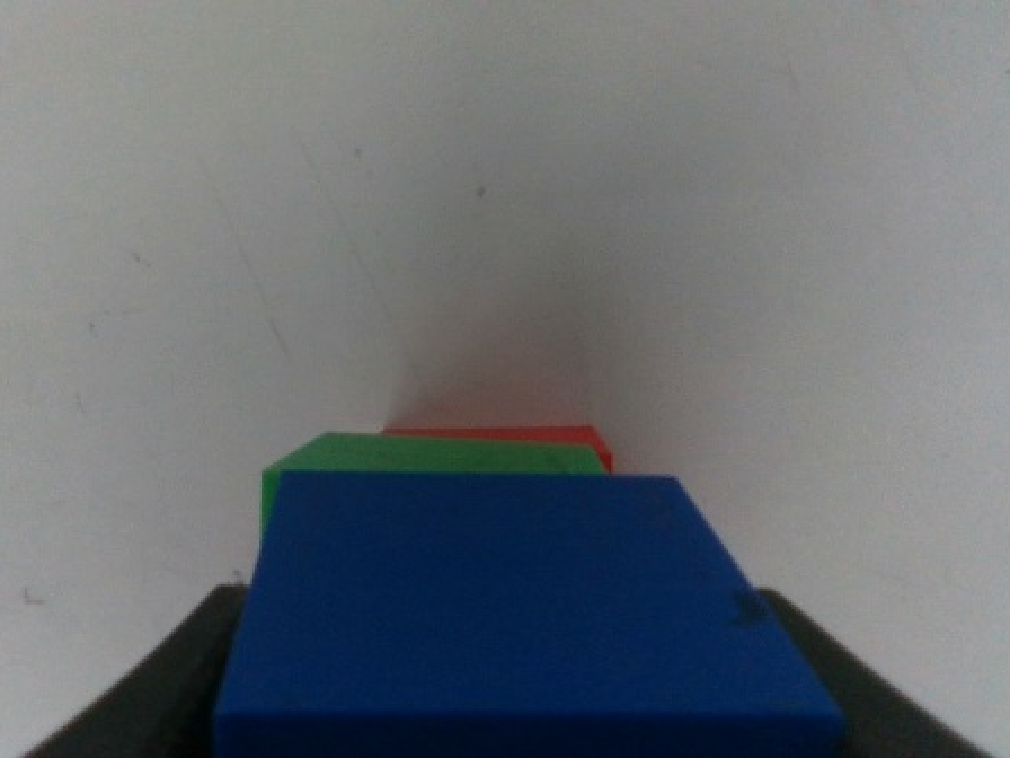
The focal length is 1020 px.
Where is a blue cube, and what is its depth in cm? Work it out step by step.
Location: (519, 644)
Opposite edges: (235, 642), (787, 642)
Apparent span = 787 - 235 = 552 px
Real span ≈ 5.5 cm
Distance = focal length * real span / apparent span = 1020 * 5.5 / 552 = 10.2 cm
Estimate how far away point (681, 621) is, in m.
0.11
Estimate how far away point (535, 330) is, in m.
0.23
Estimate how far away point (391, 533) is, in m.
0.13
